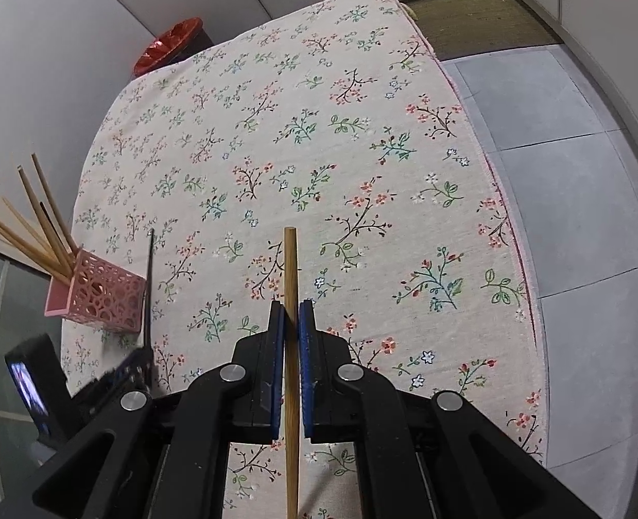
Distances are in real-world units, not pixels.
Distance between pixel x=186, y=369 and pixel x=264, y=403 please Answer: Between pixel x=186, y=369 and pixel x=264, y=403, the distance is 243 millimetres.
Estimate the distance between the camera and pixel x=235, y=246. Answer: From where the picture was taken, pixel x=235, y=246 is about 302 millimetres away.
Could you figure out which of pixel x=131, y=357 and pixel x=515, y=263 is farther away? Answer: From the camera's viewpoint, the farther of pixel x=131, y=357 and pixel x=515, y=263 is pixel x=131, y=357.
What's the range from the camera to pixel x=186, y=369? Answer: The z-distance from the camera to pixel x=186, y=369 is 276 millimetres.
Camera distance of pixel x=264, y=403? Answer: The distance between the camera and pixel x=264, y=403 comes out to 74 millimetres.
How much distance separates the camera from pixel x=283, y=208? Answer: The camera sees pixel x=283, y=208 at a depth of 293 millimetres.
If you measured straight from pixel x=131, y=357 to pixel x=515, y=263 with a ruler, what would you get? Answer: As the crow flies, pixel x=131, y=357 to pixel x=515, y=263 is 357 millimetres.
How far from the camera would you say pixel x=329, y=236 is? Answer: Pixel x=329, y=236 has a depth from the camera of 262 millimetres.
